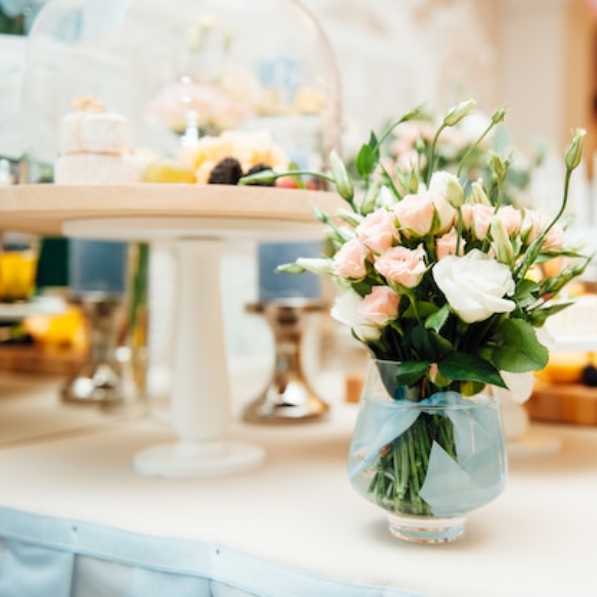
Of the metal candle holder at (286, 366) and the bouquet of roses at (436, 296), nearest the camera position is the bouquet of roses.
In camera coordinates, the glass vase has a depth of 83 centimeters.
The segment joining the metal candle holder at (286, 366) and the bouquet of roses at (436, 296) has a length of 55 centimeters.
The span of the metal candle holder at (286, 366) along its longest direction is 14 centimeters.
For the glass vase, the width is 12 centimeters.
